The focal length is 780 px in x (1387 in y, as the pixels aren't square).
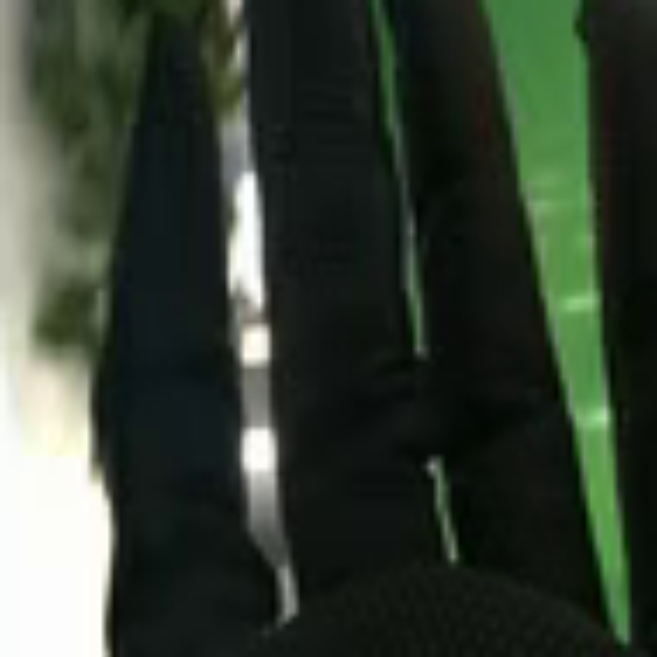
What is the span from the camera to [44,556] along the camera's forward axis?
235.9 cm

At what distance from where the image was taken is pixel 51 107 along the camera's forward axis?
2.316m

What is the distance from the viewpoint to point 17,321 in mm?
2273

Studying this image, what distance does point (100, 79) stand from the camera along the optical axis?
224.7 centimetres

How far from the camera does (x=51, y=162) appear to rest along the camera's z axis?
7.634ft

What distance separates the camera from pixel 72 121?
90.81 inches

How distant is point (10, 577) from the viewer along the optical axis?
2304 millimetres
